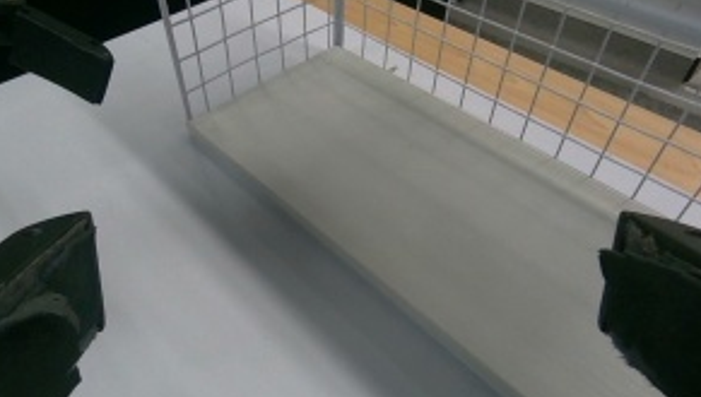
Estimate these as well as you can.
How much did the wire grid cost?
The photo can't tell me that.
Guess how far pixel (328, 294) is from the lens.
~11.6 inches
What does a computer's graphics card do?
It processes and produces the images shown on the screen.
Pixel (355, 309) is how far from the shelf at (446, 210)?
~3.2 inches
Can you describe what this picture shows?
An empty pale board with white wire grid panels along its edges sits on a white surface, with dark gripper parts visible at the sides of the view.
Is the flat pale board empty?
Yes, nothing is resting on the board.
